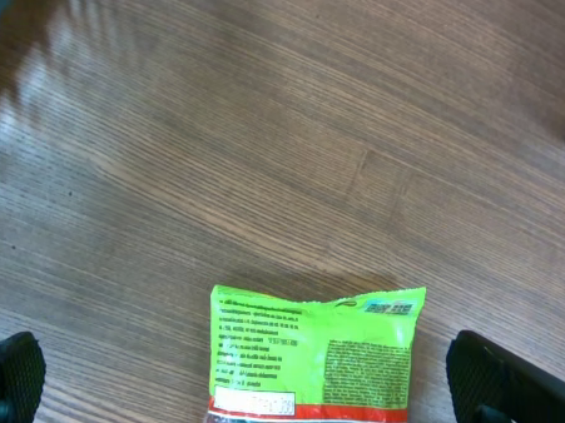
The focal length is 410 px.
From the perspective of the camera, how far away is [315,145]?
0.941 feet

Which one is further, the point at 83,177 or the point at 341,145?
the point at 341,145

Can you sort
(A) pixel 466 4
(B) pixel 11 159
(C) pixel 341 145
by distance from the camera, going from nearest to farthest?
(B) pixel 11 159 → (C) pixel 341 145 → (A) pixel 466 4

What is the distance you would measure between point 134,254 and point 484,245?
24.9cm

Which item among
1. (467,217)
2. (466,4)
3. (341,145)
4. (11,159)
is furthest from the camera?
(466,4)

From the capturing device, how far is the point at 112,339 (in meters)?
0.236

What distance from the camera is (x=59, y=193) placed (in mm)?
237

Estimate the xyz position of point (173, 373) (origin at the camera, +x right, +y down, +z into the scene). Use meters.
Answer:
(-0.067, 0.099, 0.243)

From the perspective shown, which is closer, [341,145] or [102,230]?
[102,230]

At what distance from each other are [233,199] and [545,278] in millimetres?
246

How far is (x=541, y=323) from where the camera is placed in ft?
1.042

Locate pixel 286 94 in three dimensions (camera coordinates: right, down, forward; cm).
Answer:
(0.2, -8.2, 28.6)

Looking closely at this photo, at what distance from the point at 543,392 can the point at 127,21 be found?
0.944 ft

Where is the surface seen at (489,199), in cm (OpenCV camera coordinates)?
(15.5, -0.9, 31.9)

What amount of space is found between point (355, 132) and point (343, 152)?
0.058ft

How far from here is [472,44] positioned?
33.4 cm

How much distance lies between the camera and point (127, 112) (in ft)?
0.834

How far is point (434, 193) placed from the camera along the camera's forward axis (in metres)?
0.307

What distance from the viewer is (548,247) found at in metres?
0.328

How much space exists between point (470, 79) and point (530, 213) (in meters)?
0.114

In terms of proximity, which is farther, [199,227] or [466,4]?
[466,4]

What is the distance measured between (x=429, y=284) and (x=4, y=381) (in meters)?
0.271

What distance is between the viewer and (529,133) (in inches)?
13.28
